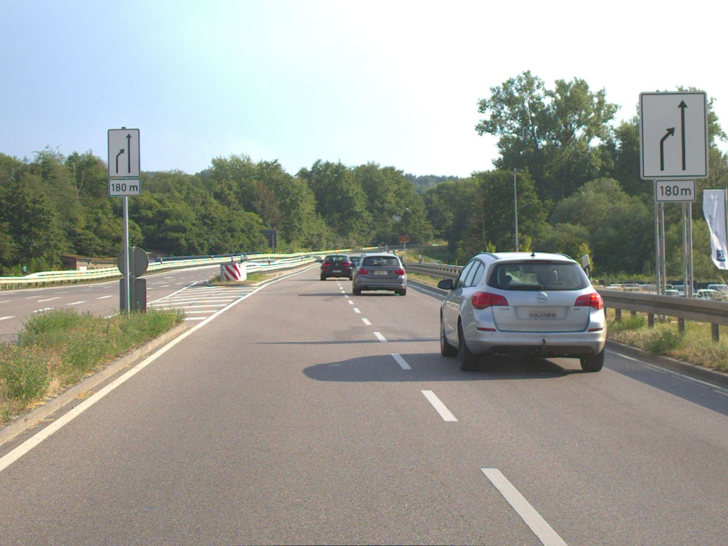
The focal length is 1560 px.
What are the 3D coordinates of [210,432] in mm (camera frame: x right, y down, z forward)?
(-1272, 1312, 12930)

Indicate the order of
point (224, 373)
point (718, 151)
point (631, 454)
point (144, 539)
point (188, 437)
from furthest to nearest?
1. point (718, 151)
2. point (224, 373)
3. point (188, 437)
4. point (631, 454)
5. point (144, 539)

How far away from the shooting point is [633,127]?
29.1m

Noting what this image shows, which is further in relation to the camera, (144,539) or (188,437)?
(188,437)

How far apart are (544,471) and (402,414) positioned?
3756mm

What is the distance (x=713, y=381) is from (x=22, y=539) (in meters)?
12.0

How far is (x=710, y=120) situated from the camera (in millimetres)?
28668

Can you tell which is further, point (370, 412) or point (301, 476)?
point (370, 412)

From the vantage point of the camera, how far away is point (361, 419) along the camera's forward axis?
46.1ft

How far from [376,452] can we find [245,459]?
1041mm

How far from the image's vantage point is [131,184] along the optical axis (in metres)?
28.8

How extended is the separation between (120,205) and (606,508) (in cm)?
2051

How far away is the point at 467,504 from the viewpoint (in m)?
9.44

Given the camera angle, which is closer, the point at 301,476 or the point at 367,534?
the point at 367,534

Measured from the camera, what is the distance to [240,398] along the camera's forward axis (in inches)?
626

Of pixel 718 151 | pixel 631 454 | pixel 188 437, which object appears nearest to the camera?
pixel 631 454

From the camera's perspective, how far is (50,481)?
10104mm

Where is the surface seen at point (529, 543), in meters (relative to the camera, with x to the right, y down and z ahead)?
(0.86, 1.40, 8.13)

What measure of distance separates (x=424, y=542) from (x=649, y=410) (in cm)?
724

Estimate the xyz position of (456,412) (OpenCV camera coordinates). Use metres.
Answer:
(0.87, 1.31, 14.71)

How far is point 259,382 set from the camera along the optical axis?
58.2ft

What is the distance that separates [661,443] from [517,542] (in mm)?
4436

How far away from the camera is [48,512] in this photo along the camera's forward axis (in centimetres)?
898
